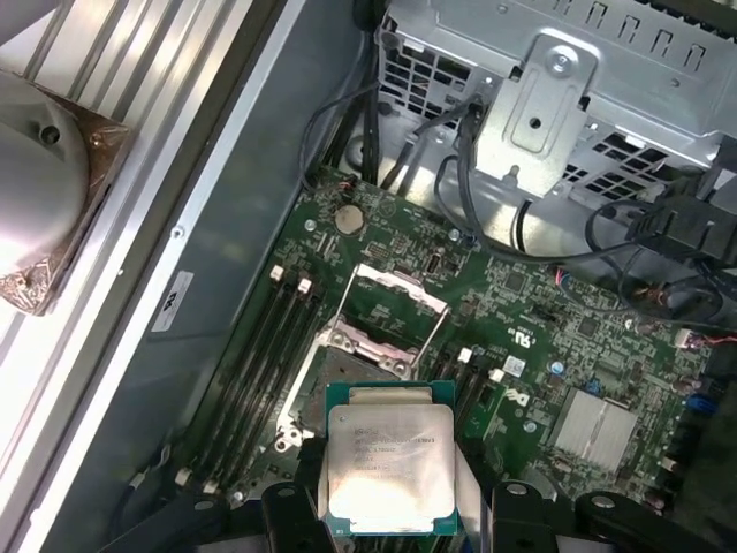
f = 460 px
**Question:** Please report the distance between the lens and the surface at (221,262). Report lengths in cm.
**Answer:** 24.5 centimetres.

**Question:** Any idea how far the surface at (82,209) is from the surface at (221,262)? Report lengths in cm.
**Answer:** 17.1 centimetres.

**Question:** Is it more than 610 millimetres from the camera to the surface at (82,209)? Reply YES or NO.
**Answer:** NO.

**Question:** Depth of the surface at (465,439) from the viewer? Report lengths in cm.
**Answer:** 15.1 centimetres.

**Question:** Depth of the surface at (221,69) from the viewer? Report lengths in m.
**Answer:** 0.175 metres.

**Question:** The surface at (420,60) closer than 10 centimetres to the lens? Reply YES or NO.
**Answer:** NO.

